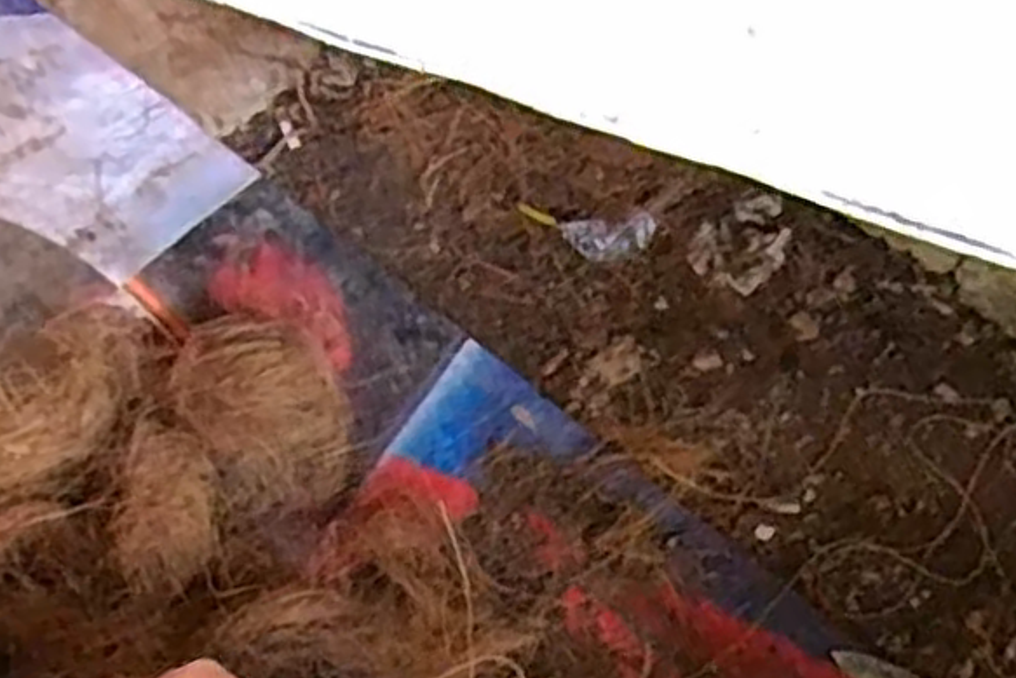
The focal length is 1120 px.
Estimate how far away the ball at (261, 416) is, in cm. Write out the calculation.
Edge pixels: (263, 320), (263, 516)
Physical size: about 10.9 cm
Apparent size = 516 - 320 = 196 px
Distance from the camera = focal length * physical size / apparent size = 1120 * 10.9 / 196 = 62.3 cm
